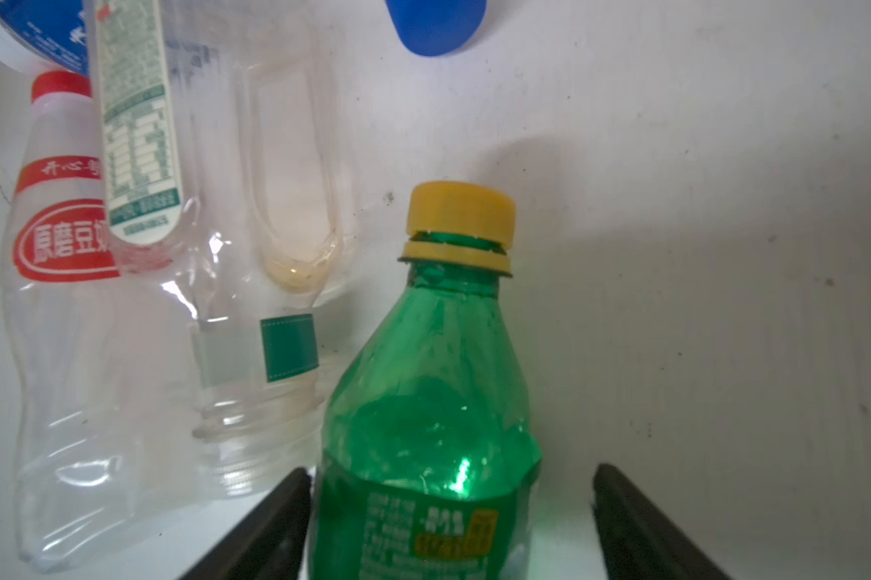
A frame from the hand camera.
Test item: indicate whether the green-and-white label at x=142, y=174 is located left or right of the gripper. Left.
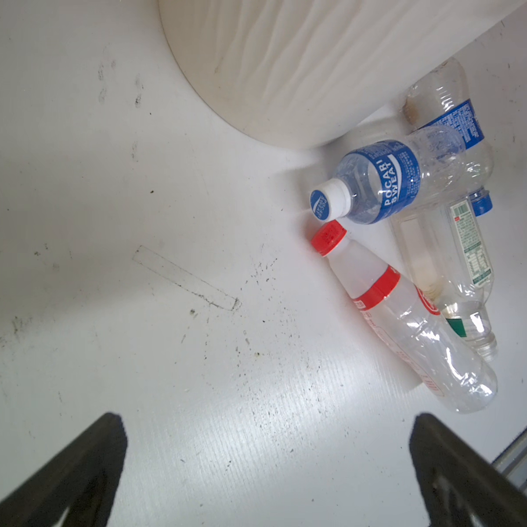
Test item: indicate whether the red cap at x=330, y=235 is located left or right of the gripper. Right.
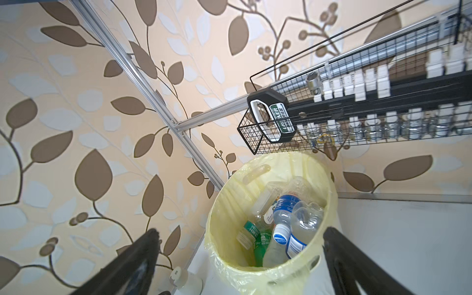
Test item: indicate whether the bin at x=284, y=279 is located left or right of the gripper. Right.
